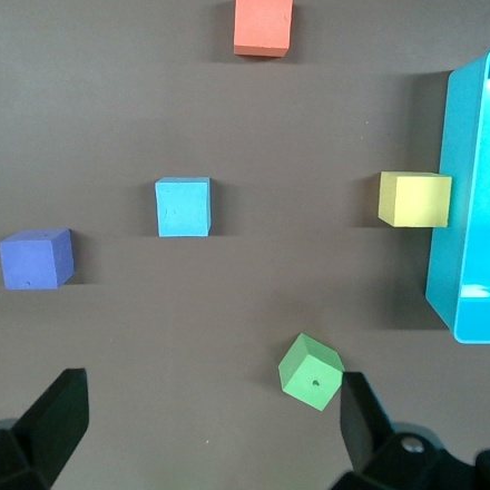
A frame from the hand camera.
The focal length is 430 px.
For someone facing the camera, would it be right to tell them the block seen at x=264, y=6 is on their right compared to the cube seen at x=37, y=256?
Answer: no
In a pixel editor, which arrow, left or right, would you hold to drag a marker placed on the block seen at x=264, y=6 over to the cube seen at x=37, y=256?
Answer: left
